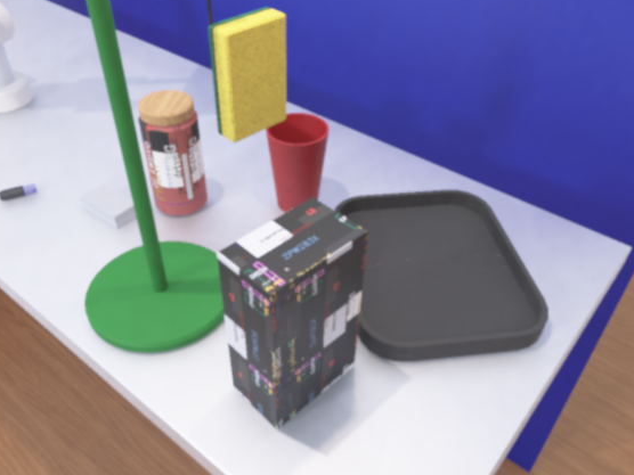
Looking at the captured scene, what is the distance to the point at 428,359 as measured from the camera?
1.921ft

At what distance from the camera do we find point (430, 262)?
2.259 ft

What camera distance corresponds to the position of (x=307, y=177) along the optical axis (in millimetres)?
712

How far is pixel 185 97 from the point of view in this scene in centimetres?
68.3

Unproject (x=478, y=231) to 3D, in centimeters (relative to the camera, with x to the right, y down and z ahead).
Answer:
(20.0, -0.7, 73.2)

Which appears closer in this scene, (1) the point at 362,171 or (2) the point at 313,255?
(2) the point at 313,255

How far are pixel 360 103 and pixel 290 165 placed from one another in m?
0.49

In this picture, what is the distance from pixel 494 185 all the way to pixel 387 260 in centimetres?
43.2

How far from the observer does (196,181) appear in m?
0.72

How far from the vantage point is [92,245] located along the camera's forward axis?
703 mm

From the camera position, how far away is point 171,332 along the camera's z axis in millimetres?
588

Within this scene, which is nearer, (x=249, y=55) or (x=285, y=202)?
(x=249, y=55)

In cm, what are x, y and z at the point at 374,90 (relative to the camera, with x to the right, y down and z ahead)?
(10.7, -27.4, 109.9)

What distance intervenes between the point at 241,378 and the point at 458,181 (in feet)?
1.45

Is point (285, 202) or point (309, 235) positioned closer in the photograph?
point (309, 235)

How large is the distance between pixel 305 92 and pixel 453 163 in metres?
0.35

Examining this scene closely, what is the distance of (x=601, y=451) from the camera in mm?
1424
